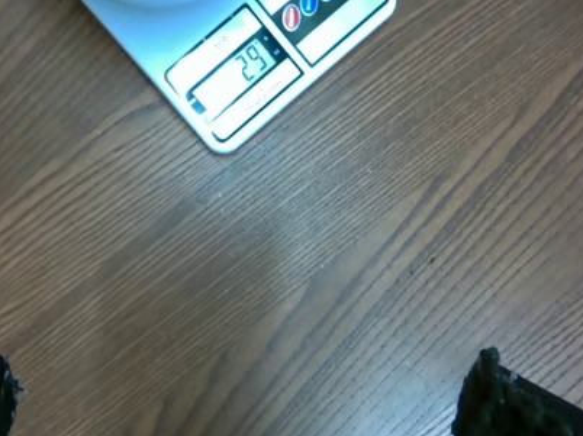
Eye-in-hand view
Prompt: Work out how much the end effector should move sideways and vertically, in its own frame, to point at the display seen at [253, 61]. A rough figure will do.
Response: 1 centimetre right and 3 centimetres up

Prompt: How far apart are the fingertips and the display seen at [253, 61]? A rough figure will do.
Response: 23 centimetres

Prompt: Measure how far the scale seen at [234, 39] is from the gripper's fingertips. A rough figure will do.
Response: 24 centimetres

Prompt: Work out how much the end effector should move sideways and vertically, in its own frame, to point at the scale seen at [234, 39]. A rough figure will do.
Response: 1 centimetre left, 4 centimetres up

